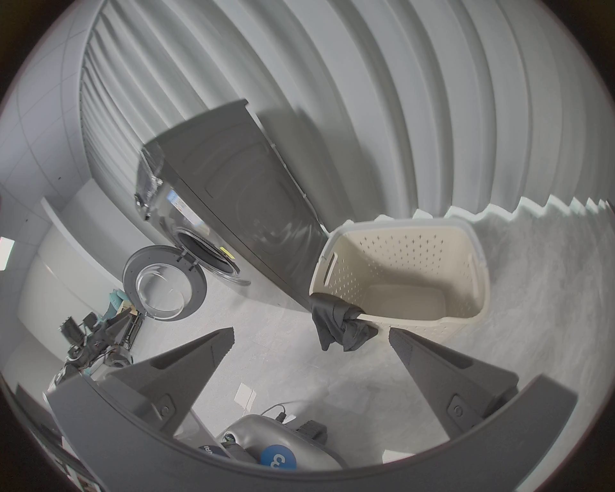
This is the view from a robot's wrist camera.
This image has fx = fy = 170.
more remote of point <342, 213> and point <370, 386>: Point <342, 213>
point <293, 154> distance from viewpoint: 72 cm
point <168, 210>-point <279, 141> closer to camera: Point <168, 210>
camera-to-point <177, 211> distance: 38 cm
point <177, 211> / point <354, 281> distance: 63 cm
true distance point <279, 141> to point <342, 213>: 53 cm
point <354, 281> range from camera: 61 cm
